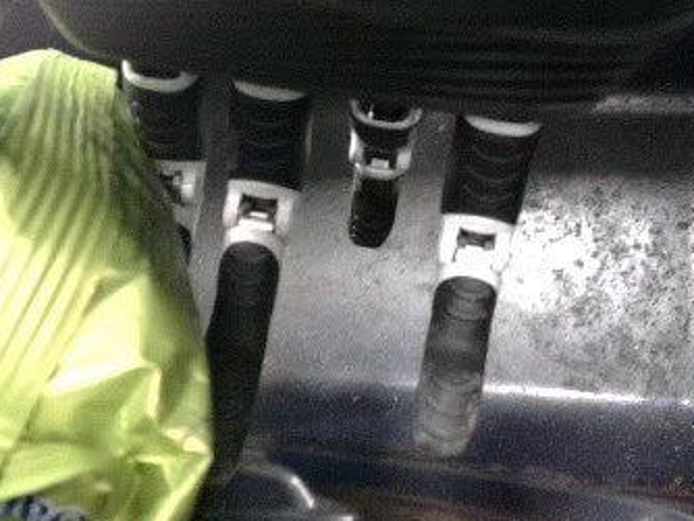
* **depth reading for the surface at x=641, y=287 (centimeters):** 28.6
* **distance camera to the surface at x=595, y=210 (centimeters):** 30.1
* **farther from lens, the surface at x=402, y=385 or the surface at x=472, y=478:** surface at x=402, y=385
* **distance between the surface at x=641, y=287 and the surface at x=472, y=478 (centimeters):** 10.0
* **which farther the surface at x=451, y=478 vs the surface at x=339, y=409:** surface at x=339, y=409
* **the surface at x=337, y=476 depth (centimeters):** 27.6
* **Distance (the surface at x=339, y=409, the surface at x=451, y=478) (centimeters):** 7.1
